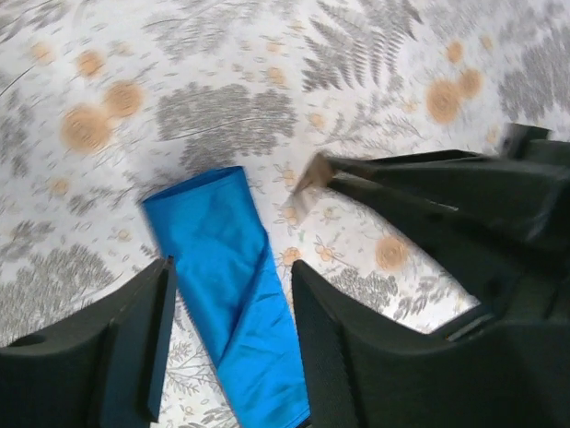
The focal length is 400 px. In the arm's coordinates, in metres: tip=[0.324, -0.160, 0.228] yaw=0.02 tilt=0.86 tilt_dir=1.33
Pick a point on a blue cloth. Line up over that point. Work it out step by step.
Blue cloth: at (203, 218)
Spot straight below the gripper: (170, 226)
Offset right in the image: about 0.028 m
Offset up in the image: about 0.006 m
Image right, in the arm's axes = (cos(yaw), sin(yaw)) = (cos(0.02), sin(0.02)) = (1.000, 0.020)
Image up, in the arm's axes = (-sin(yaw), cos(yaw)) = (-0.020, 1.000)
Move = offset right * image right + offset up * image up = 0.028 * (1.000, 0.020) + 0.006 * (-0.020, 1.000) = (0.028, 0.007) m
Target = tip + move = (0.324, -0.160) + (0.028, 0.007) = (0.352, -0.153) m
Length of the move = sqrt(0.028^2 + 0.007^2) = 0.029 m
Lined up to begin with (within 0.02 m)? 0.029 >= 0.02, so no
